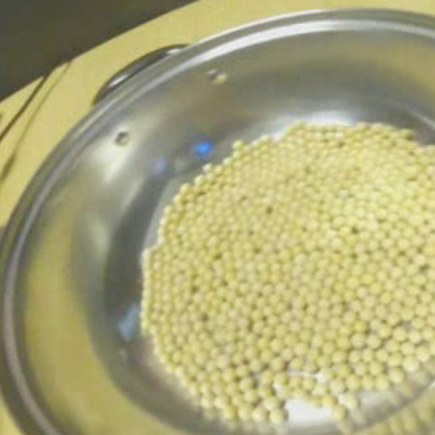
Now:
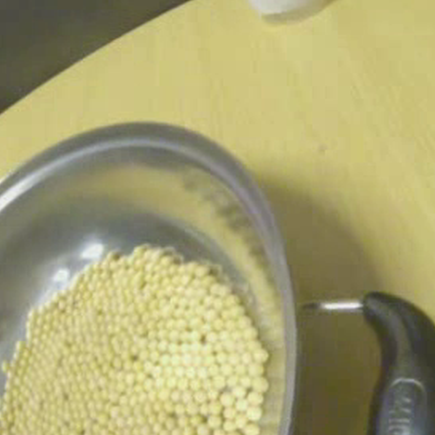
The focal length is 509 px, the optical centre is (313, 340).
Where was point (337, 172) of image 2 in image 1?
out of view
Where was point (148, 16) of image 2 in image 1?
out of view
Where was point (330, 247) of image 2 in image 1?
out of view
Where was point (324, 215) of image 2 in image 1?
out of view
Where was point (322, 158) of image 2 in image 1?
out of view
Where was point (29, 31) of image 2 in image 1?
out of view
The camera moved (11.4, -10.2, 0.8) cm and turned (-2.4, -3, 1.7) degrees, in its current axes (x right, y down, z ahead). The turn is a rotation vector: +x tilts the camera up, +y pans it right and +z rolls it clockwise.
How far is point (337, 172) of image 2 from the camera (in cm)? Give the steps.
In image 1: out of view, so can't triangulate
Depth ~ 25.4 cm
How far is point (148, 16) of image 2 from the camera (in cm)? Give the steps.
In image 1: out of view, so can't triangulate
Depth ~ 43.3 cm
